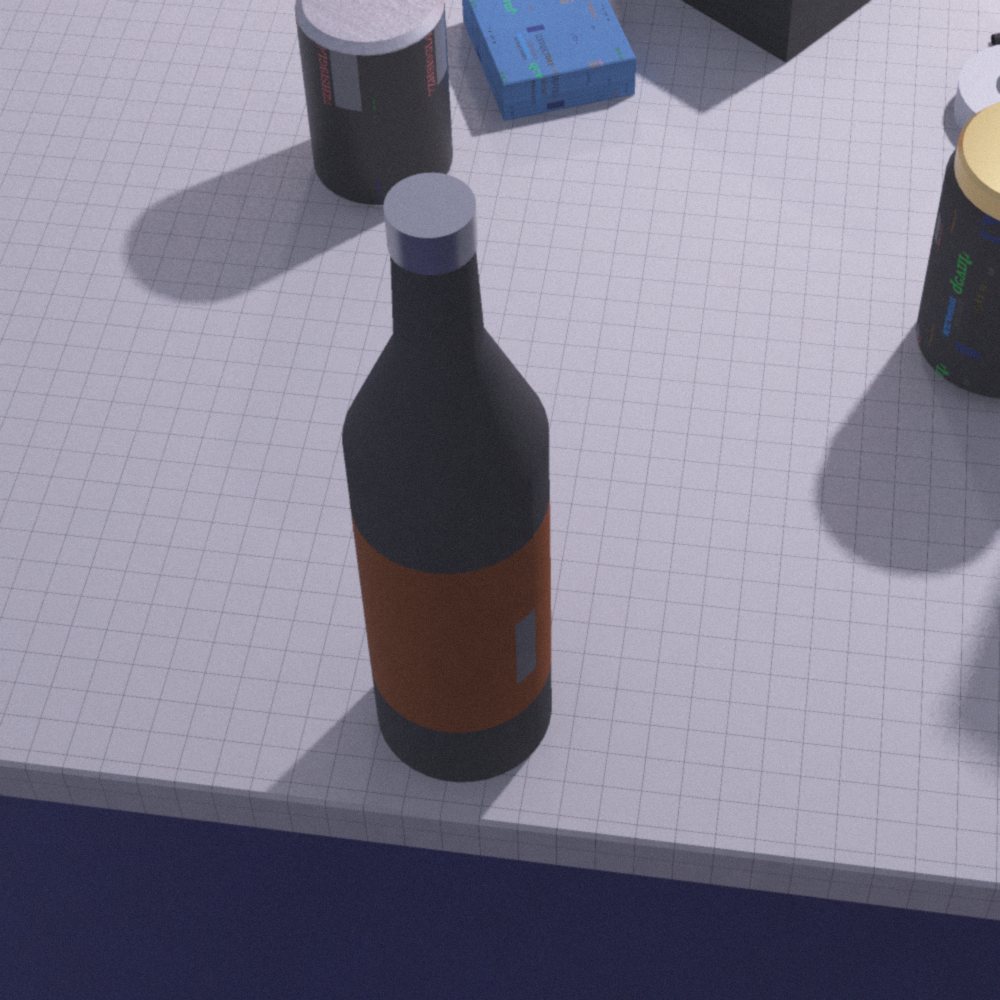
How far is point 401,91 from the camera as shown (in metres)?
1.060

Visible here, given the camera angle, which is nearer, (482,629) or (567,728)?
(482,629)

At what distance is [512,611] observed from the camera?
0.823 meters

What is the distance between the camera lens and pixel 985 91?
3.736 ft

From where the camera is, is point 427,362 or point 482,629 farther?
point 482,629

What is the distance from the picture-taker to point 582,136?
1153 mm

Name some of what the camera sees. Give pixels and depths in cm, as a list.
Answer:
- can [375,92]: 105.7 cm

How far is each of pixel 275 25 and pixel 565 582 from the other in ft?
1.380

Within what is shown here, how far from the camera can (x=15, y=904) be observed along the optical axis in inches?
72.50

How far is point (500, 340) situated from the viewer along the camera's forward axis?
1.064 metres

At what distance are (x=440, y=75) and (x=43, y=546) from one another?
308 mm

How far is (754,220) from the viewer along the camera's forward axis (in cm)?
111.1

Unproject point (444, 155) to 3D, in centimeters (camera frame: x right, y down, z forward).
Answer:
(-2.9, -17.9, 111.8)

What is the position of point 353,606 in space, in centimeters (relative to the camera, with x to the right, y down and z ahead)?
(-6.6, 4.8, 96.7)

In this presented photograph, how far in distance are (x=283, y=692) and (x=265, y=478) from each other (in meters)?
0.121

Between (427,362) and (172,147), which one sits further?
(172,147)

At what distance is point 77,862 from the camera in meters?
1.865

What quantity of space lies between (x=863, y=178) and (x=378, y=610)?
0.434 meters
